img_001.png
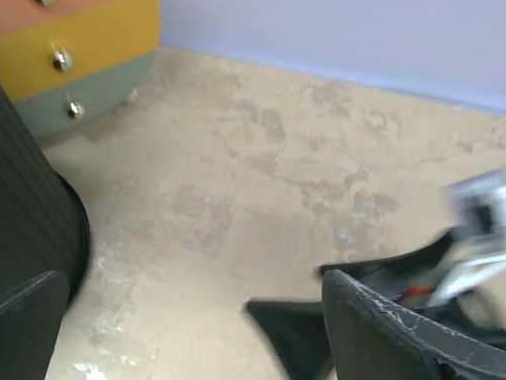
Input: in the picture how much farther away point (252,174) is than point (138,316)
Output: Approx. 4.1 inches.
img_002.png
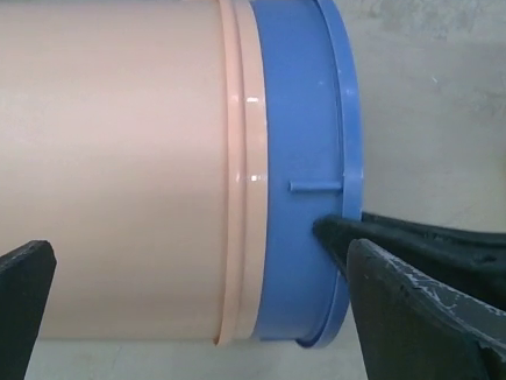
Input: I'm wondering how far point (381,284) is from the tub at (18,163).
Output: Approx. 6.9 inches.
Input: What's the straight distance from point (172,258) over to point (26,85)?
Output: Approx. 4.3 inches.
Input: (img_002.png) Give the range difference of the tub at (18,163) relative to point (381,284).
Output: Approx. 4.1 inches.
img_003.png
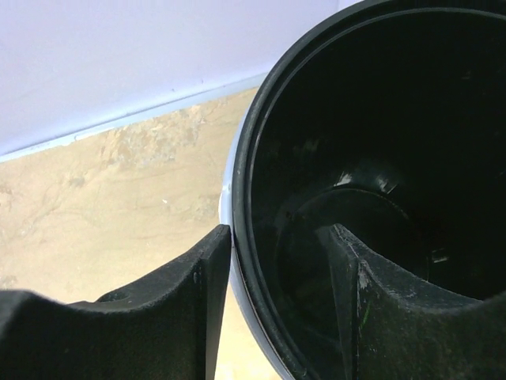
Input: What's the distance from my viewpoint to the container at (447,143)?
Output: Approx. 9.0 inches.
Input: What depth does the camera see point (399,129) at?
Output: Approx. 9.2 inches.
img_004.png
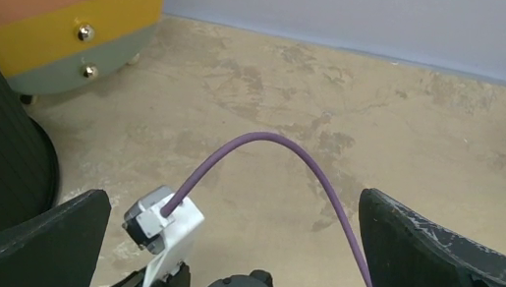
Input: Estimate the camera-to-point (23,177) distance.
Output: Approx. 17.2 inches.
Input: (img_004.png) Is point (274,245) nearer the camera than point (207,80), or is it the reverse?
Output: Point (274,245).
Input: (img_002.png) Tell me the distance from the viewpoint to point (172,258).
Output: Approx. 9.8 inches.
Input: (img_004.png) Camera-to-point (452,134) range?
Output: Approx. 28.9 inches.
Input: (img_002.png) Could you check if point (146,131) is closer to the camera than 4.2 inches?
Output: Nope.
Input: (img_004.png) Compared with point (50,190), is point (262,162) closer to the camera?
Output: Nope.
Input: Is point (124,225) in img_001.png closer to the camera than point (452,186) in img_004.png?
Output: Yep.
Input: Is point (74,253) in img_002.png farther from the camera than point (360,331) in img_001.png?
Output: Yep.
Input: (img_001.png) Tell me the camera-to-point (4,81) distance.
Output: Approx. 15.3 inches.
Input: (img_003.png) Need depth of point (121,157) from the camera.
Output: Approx. 21.1 inches.
